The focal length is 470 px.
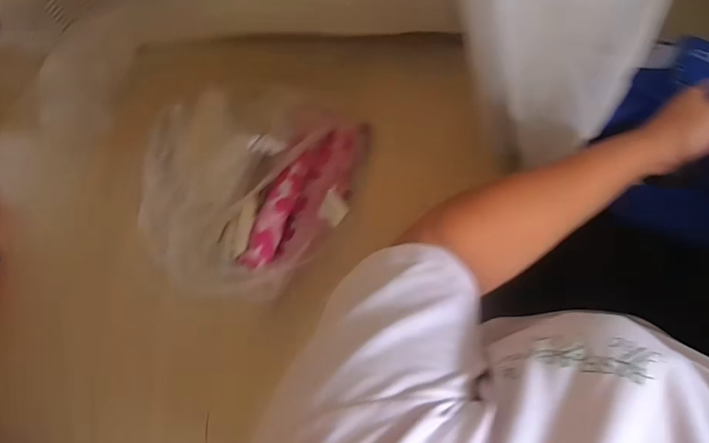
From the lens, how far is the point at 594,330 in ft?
0.789

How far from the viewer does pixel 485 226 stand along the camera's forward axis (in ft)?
1.219

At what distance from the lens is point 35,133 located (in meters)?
1.187

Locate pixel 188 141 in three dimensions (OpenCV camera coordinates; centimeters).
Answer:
(-30.2, -14.4, 80.8)

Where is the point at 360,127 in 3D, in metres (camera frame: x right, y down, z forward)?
(0.009, -0.171, 0.857)

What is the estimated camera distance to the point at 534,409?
0.632 feet

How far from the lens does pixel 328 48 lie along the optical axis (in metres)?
0.845

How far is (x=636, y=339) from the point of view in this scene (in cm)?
22.3

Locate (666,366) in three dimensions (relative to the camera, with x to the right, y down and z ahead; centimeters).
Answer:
(16.9, 8.0, 20.8)

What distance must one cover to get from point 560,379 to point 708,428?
9.5 centimetres

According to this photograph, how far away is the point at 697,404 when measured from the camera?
0.629 ft

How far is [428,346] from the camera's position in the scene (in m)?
0.239

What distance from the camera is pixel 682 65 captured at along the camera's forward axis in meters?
0.431
